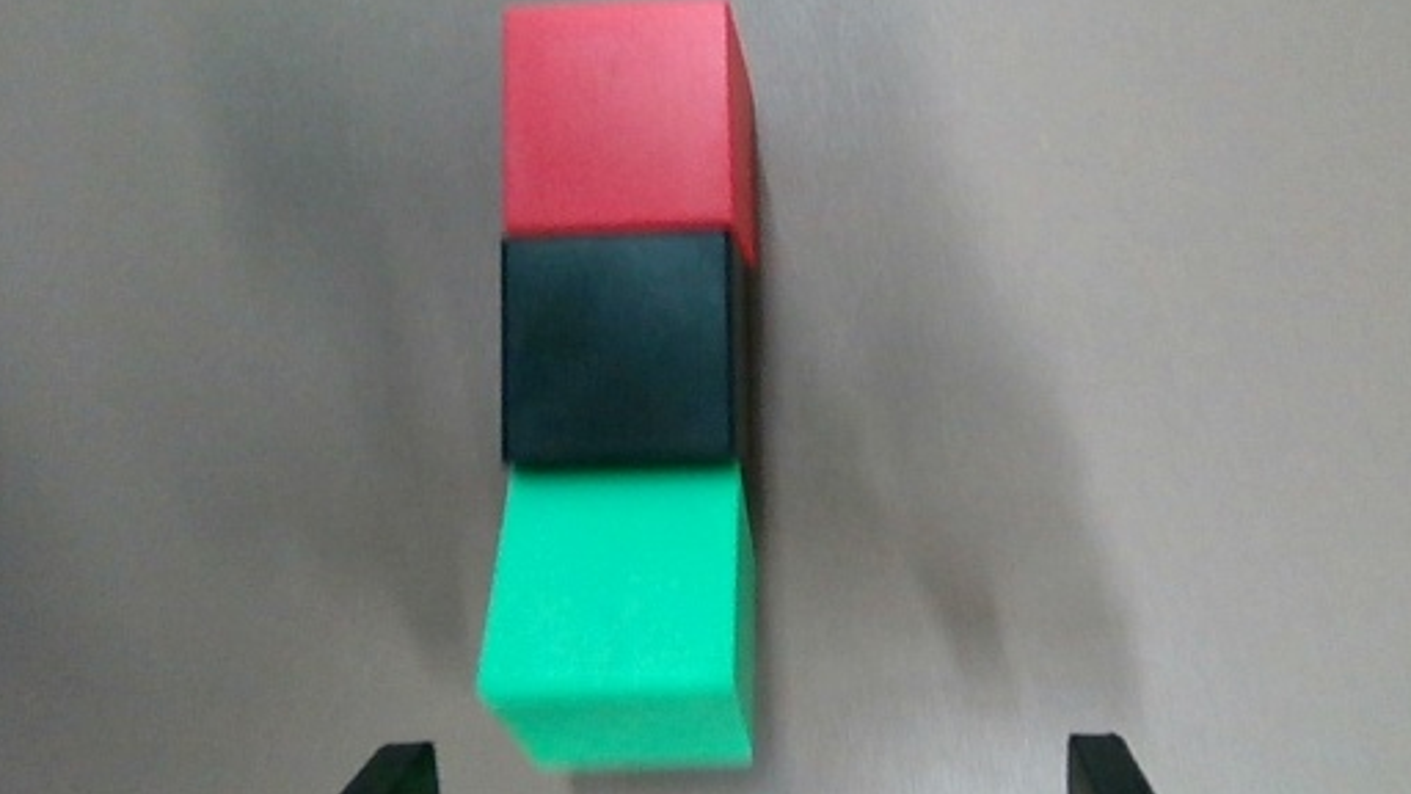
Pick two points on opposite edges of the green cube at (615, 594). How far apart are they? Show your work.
Actual span ≈ 4.6 cm
Opposite edges: (615, 470), (615, 767)
Apparent span = 767 − 470 = 297 px
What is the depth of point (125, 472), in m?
0.19
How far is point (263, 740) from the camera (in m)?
0.19
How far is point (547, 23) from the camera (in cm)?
15.9
